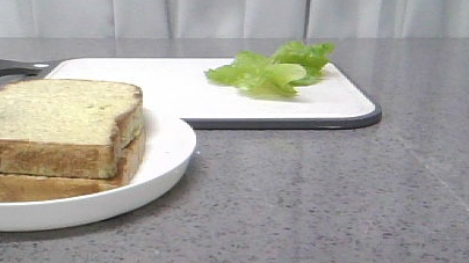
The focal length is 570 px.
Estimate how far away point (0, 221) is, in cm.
27.8
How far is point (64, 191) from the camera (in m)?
0.298
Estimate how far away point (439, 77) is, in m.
0.898
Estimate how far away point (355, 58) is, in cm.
86.8
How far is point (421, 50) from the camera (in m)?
0.851
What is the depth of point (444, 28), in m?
0.857
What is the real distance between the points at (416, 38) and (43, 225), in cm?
73.5
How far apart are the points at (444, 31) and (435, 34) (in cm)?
2.1
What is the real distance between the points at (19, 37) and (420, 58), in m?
0.601
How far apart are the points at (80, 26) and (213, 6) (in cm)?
19.6
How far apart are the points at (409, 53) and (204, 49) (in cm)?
30.5
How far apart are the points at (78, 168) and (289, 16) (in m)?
0.619
